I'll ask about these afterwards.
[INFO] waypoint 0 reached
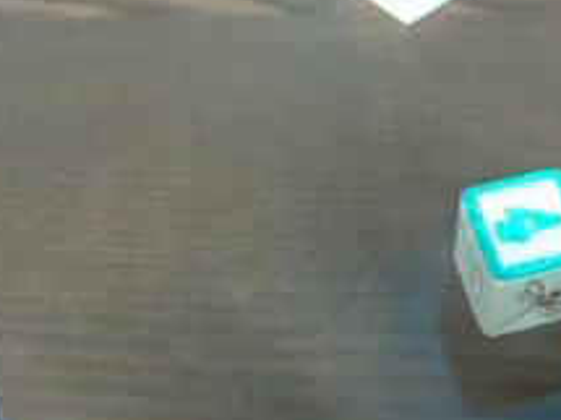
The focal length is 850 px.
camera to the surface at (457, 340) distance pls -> It's 22.8 centimetres away.
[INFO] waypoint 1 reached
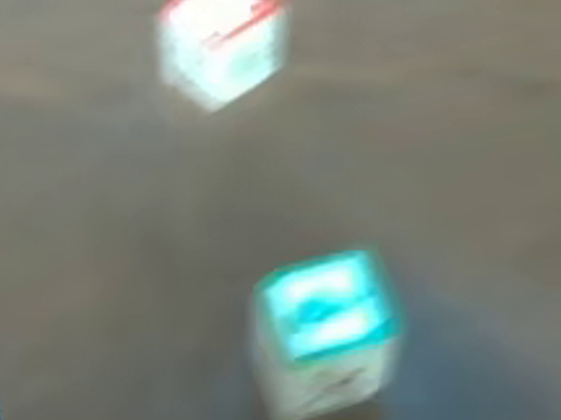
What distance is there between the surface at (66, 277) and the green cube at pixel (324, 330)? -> About 8.9 centimetres apart.
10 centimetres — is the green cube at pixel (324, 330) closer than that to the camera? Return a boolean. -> false
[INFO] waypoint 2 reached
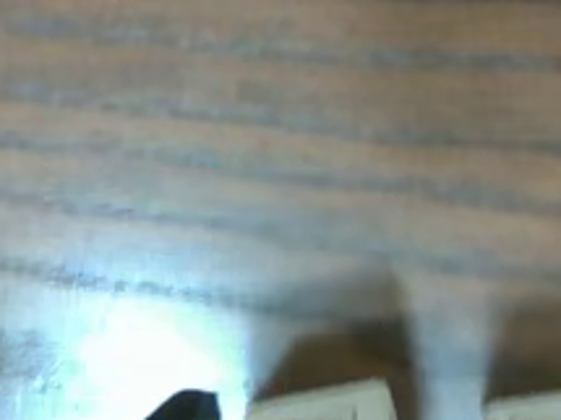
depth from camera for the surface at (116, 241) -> It's about 17.2 centimetres away.
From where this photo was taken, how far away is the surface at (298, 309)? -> That's 17.0 centimetres.
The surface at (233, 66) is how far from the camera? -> It's 16.1 centimetres away.
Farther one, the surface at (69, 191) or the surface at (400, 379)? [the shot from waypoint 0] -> It's the surface at (69, 191).
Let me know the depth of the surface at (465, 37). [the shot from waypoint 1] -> Somewhere near 34.7 centimetres.
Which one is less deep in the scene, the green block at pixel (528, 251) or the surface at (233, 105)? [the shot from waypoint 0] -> Closer: the green block at pixel (528, 251)
